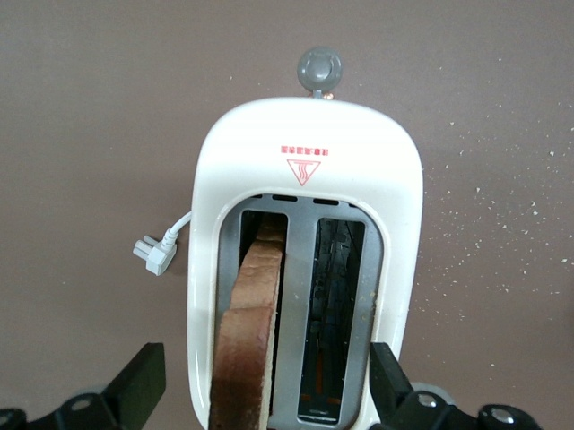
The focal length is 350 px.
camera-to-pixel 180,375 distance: 39.7 cm
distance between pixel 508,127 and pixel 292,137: 24.5 cm
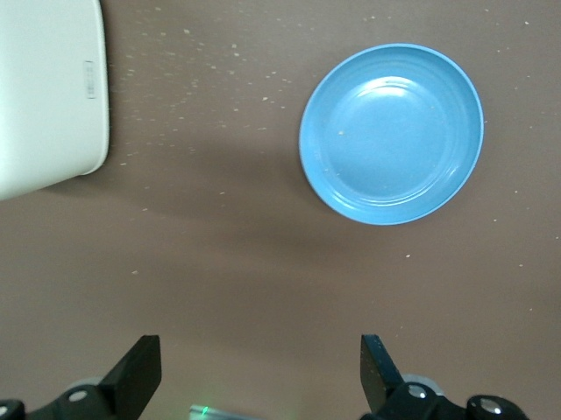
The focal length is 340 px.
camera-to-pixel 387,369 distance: 11.8 cm
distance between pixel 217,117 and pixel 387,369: 34.9 cm
